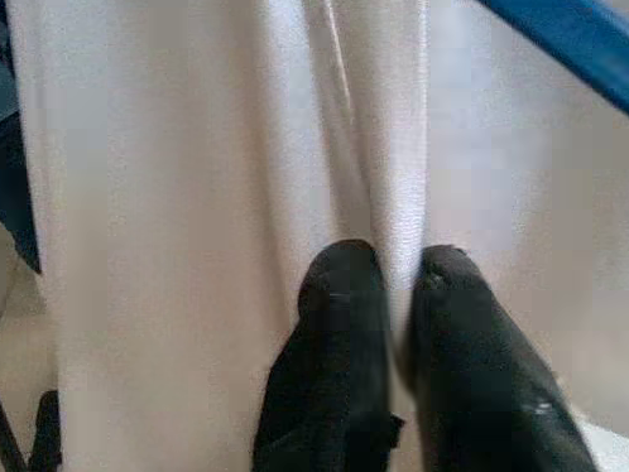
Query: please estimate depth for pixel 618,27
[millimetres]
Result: 97 millimeters
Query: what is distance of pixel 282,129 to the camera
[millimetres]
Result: 101 millimeters
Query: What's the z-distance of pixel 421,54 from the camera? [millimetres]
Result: 85 millimeters
